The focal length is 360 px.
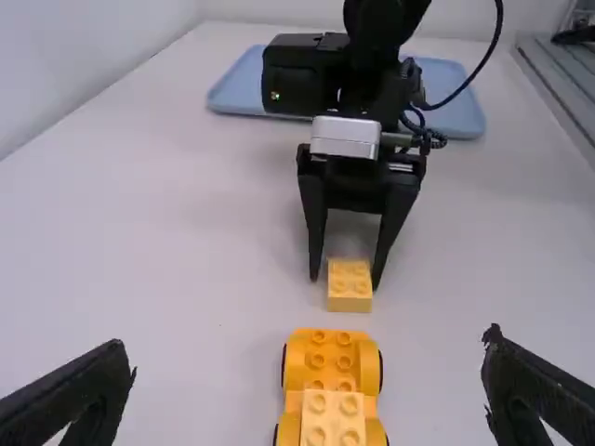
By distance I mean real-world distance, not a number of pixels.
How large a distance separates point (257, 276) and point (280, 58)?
183 mm

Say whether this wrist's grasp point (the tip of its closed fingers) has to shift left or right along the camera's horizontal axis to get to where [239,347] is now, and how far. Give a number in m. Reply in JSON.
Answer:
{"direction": "left", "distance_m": 0.046}

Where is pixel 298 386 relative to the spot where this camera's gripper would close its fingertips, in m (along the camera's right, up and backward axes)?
(-0.004, -0.058, -0.114)

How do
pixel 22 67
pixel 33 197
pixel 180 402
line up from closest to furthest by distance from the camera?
pixel 180 402 → pixel 33 197 → pixel 22 67

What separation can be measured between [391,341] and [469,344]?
0.055 m

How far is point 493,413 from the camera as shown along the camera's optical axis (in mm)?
90

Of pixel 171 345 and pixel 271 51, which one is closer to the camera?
pixel 171 345

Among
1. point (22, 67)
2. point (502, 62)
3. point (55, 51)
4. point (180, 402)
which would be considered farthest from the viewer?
point (502, 62)

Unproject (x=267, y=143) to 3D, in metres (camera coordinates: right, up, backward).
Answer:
(-0.047, 0.103, -0.448)

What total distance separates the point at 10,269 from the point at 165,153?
195 mm

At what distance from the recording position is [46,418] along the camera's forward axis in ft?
0.215

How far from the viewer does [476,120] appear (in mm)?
493

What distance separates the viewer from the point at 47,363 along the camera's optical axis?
23.7 cm

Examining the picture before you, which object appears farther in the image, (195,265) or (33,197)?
(33,197)

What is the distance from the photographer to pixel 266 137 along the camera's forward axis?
1.502 feet

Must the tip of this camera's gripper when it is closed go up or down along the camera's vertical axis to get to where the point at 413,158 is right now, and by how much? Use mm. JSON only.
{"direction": "up", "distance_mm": 86}

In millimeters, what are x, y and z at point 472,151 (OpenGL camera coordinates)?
(208, 93, -449)

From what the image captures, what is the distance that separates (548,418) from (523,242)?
308mm

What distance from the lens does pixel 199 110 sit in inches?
20.09

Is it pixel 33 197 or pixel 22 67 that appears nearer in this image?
pixel 33 197

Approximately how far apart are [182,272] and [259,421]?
13.5 centimetres

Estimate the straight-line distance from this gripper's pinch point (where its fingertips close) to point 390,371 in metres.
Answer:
0.169

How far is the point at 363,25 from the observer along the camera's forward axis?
26.0cm

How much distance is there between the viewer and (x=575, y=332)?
0.267 meters

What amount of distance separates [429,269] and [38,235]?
1.136 ft

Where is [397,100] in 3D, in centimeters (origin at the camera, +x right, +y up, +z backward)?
(6.8, 9.3, -26.8)

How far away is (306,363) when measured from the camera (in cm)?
21.8
